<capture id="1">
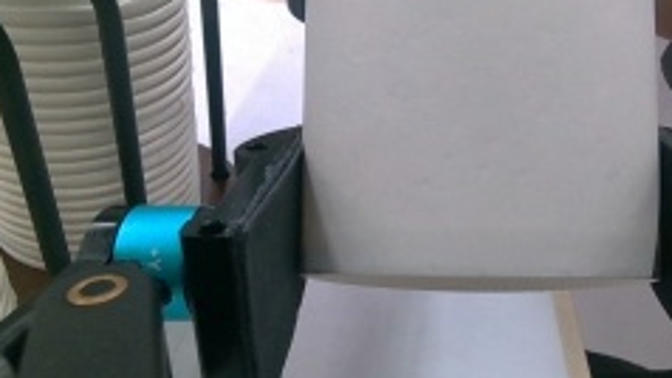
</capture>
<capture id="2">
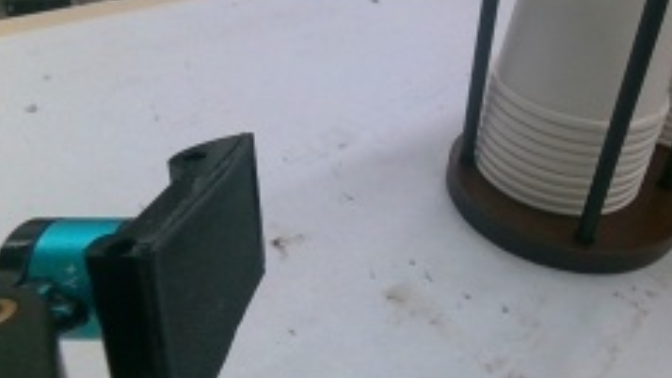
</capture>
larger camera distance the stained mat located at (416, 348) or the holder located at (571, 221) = the holder
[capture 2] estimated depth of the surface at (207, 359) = 0.086 m
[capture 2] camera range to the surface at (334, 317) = 0.211 m
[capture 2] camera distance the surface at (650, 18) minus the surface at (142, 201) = -0.089 m
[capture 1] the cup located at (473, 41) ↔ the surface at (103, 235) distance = 0.058 m
